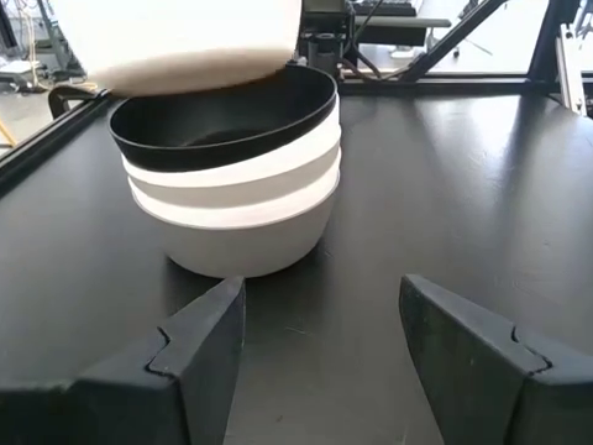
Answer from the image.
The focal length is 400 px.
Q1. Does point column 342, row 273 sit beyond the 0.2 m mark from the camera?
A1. Yep.

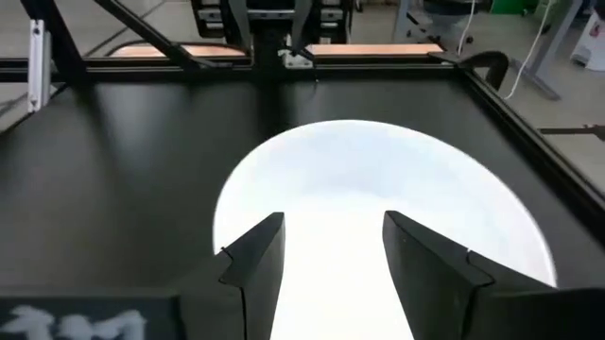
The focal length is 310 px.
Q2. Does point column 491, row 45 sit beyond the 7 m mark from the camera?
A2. Nope.

